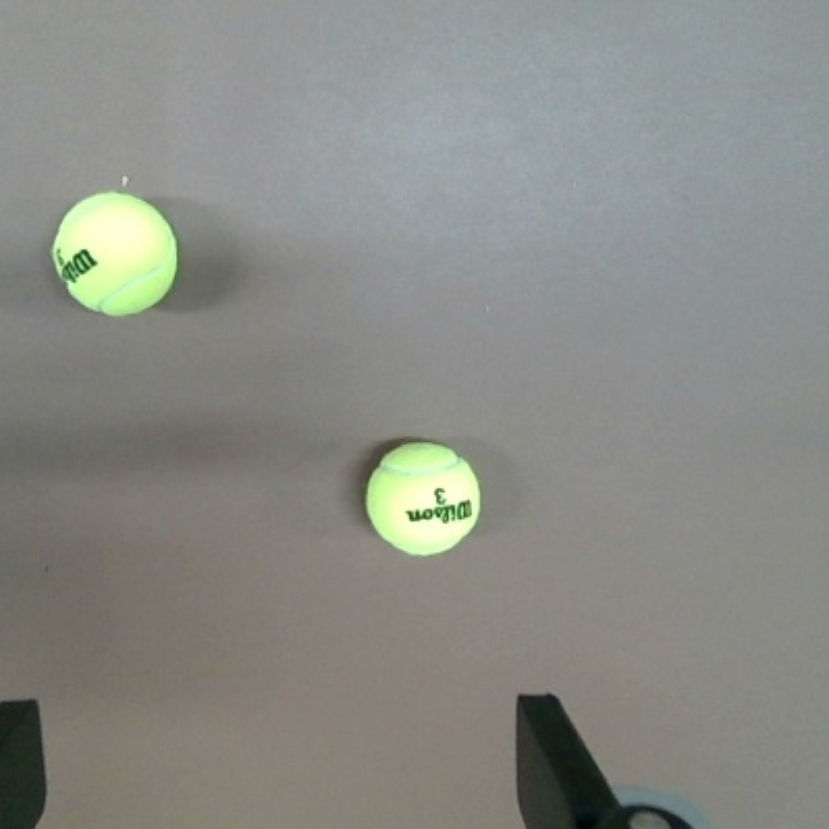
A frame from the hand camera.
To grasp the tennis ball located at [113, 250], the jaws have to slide left.
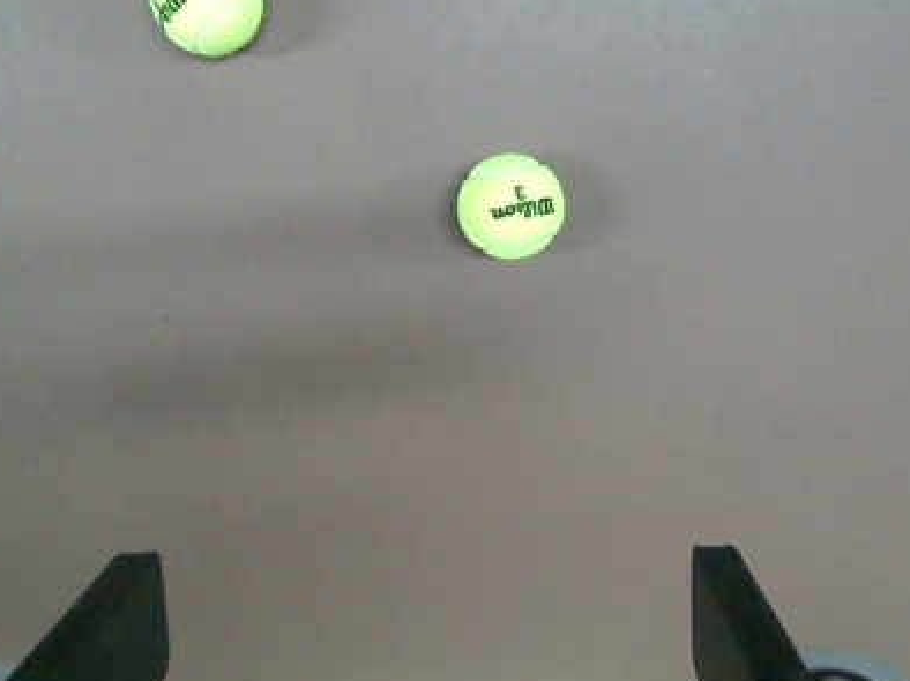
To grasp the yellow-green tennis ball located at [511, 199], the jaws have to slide right.
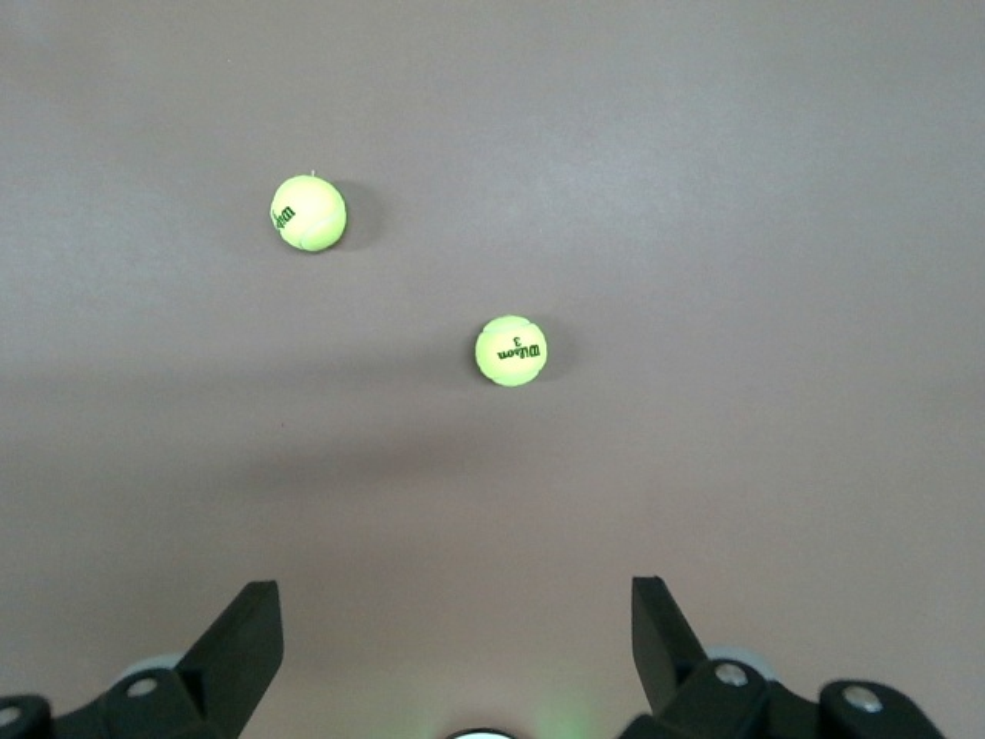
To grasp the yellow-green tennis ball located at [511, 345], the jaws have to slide right.
